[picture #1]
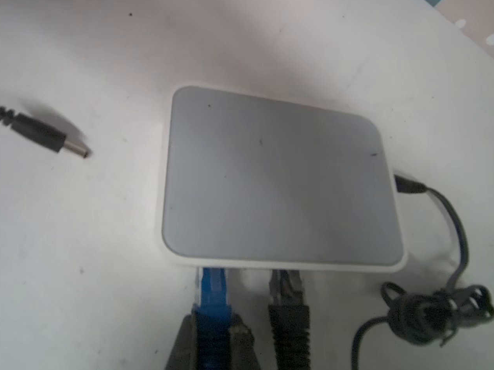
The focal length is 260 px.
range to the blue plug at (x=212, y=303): 9.0cm
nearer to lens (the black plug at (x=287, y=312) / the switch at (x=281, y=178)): The black plug
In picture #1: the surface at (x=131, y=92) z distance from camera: 12.1cm
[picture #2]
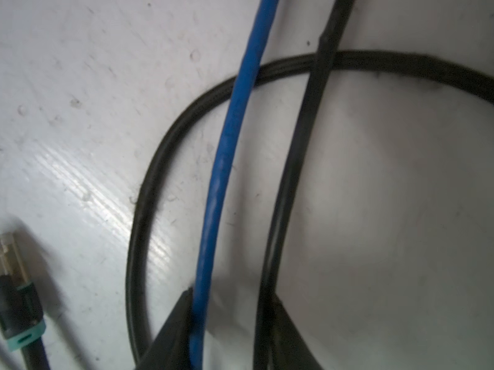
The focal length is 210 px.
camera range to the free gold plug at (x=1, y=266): 7.5cm
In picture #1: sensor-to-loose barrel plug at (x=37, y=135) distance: 9.1cm
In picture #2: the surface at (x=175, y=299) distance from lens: 9.5cm
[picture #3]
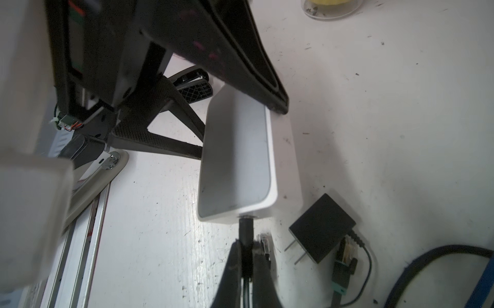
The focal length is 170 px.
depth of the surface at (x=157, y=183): 23.8cm
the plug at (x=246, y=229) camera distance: 9.3cm
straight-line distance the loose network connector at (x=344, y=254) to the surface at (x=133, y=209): 24.9cm
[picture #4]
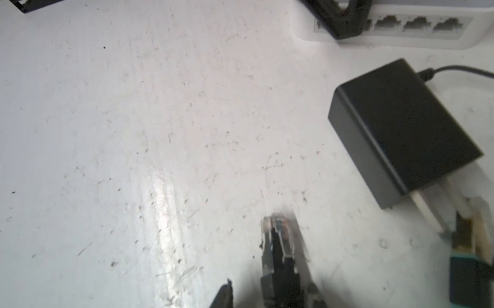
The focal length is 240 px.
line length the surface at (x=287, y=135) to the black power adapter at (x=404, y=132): 5.4cm
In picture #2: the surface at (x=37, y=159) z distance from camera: 7.8cm
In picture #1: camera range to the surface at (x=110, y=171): 10.7cm
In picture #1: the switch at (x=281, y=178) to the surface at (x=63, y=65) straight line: 11.3cm
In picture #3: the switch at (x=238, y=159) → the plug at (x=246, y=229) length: 3.5cm
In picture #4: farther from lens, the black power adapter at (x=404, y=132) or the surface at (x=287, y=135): The surface at (x=287, y=135)
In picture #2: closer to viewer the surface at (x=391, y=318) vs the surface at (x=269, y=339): The surface at (x=269, y=339)
